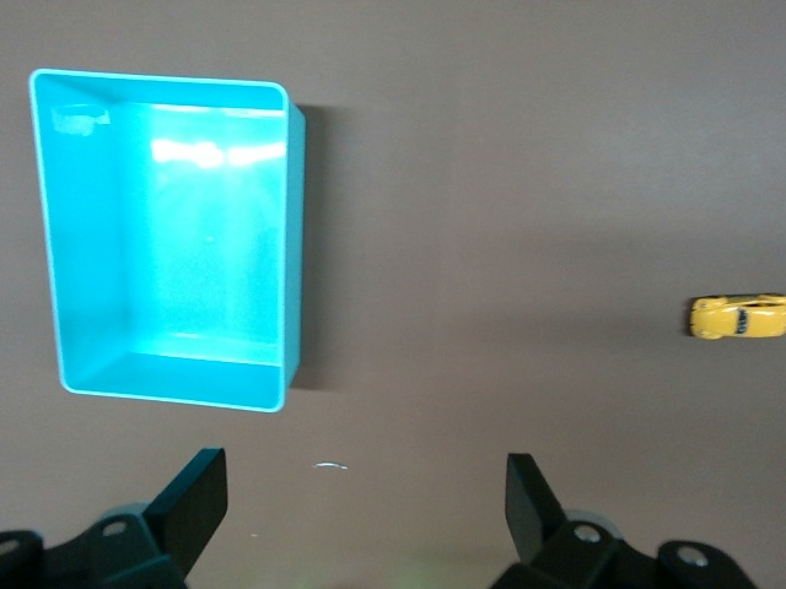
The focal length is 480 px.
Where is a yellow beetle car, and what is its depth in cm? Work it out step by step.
Pixel: (732, 315)
Edge pixels: (737, 295), (739, 336)
Size in pixels = sqrt((739 - 737)**2 + (336 - 295)**2) = 41 px
True size ~ 4.6 cm
Distance from the camera = focal length * true size / size in pixels = 480 * 4.6 / 41 = 53.9 cm
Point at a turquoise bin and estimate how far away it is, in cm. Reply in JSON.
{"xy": [170, 174], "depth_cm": 54.4}
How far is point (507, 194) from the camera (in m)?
0.527
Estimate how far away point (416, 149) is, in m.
0.521
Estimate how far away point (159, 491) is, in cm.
64.2
